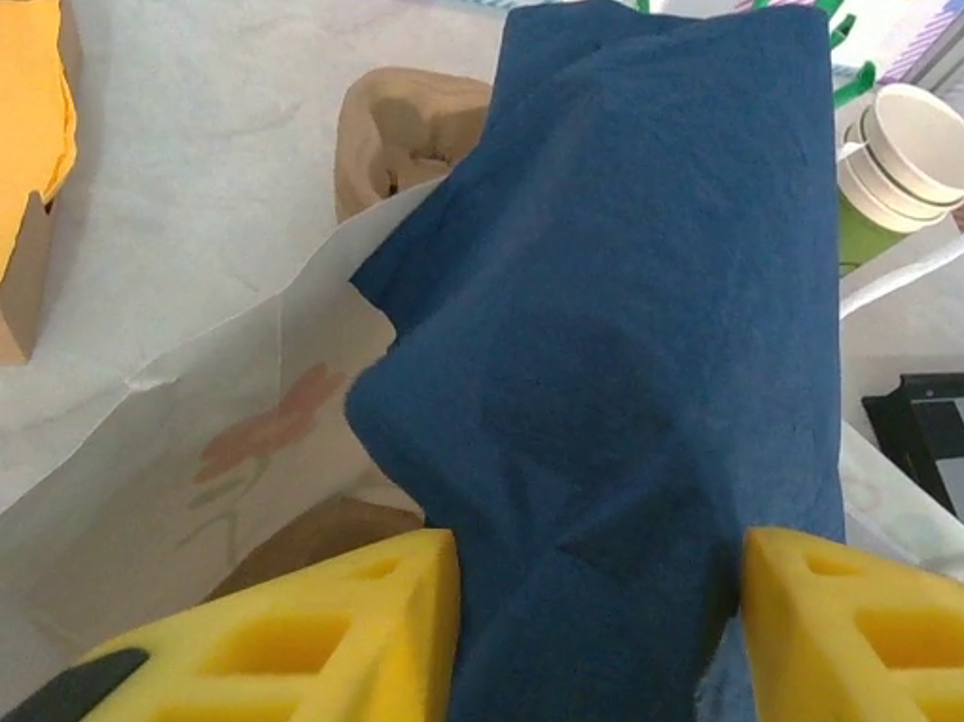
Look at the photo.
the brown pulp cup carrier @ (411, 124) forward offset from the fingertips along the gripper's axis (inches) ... 14
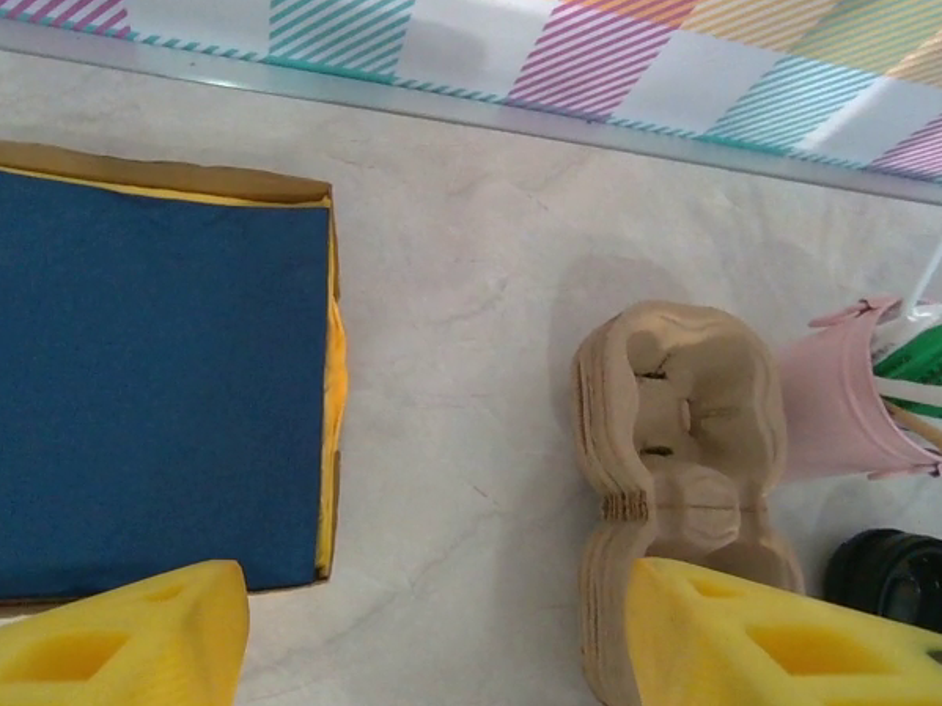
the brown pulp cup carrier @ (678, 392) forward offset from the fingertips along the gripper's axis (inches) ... 10
